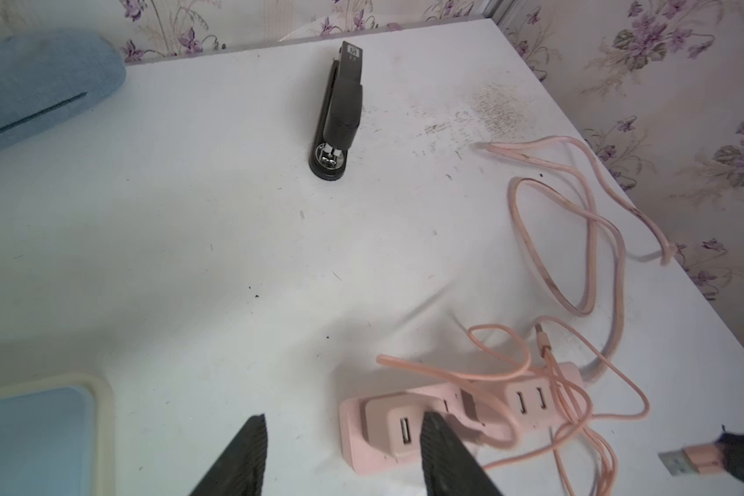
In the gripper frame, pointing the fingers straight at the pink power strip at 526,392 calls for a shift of 12.0 cm right and 7.4 cm down.
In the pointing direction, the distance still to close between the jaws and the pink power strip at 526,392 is 7.7 cm.
